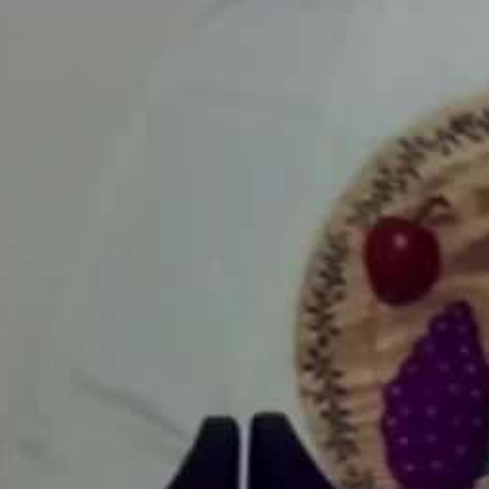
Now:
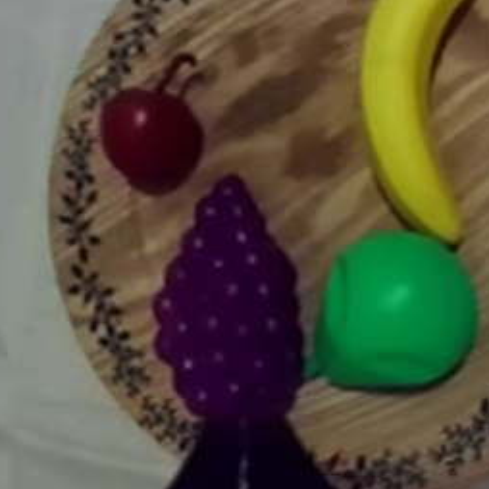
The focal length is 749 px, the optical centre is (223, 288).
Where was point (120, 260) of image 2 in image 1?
[353, 351]
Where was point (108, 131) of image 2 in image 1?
[371, 247]
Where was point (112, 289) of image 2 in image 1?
[341, 373]
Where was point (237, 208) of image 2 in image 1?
[463, 327]
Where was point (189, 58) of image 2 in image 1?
[442, 201]
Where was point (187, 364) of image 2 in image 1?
[402, 441]
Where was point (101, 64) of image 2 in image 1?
[366, 190]
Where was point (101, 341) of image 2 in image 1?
[322, 413]
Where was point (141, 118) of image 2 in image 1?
[401, 242]
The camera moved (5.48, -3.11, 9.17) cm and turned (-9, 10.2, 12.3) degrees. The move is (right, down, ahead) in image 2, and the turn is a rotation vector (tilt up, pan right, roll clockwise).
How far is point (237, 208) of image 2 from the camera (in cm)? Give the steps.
Match in image 1: (463, 327)
Lens distortion: too large to triangulate
Depth by eye ≈ 36.4 cm
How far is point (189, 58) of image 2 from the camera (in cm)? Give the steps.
Match in image 1: (442, 201)
Lens distortion: too large to triangulate
Depth by eye ≈ 38.7 cm
